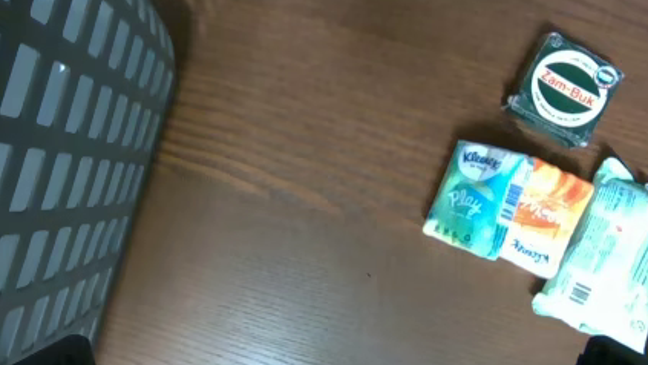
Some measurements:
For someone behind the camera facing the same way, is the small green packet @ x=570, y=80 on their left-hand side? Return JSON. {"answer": "no"}
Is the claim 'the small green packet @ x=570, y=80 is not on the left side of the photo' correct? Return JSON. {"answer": "yes"}
